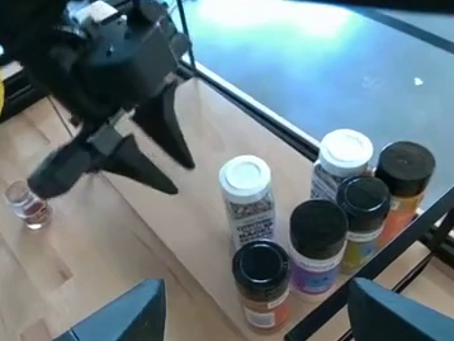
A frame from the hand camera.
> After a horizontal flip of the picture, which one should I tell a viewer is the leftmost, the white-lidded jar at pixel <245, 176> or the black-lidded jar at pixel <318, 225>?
the black-lidded jar
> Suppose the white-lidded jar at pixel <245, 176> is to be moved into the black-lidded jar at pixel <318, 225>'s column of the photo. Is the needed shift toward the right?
yes
